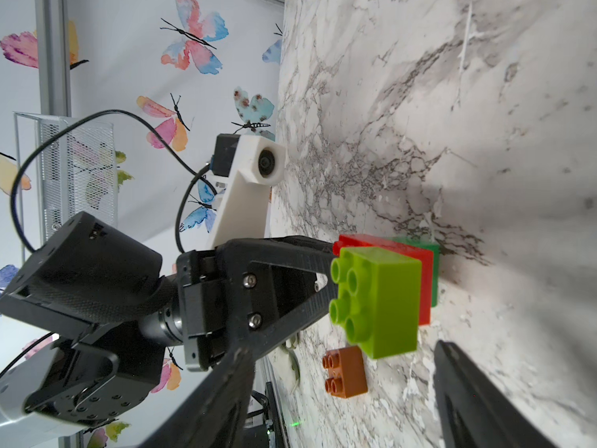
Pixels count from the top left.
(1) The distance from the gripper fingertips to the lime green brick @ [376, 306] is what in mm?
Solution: 24 mm.
